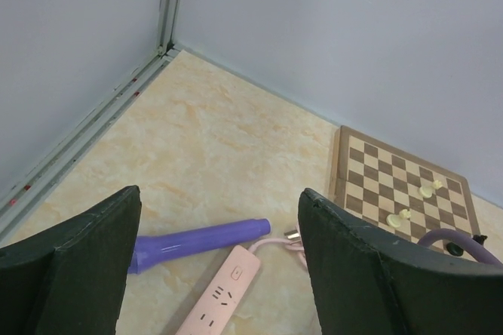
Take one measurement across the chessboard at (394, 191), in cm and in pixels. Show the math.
Real span ~ 29.6 cm
Endpoints: (332, 164), (478, 227)
Apparent span = sqrt((478 - 332)**2 + (227 - 164)**2) = 159 px
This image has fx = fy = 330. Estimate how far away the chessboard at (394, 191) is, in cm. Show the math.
Distance from the camera = focal length * real span / apparent span = 330 * 29.6 / 159 = 61.4 cm
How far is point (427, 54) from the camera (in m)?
0.568
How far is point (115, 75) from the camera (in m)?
0.643
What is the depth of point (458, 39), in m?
0.534
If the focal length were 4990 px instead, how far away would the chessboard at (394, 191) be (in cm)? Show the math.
Distance from the camera = focal length * real span / apparent span = 4990 * 29.6 / 159 = 929.0 cm
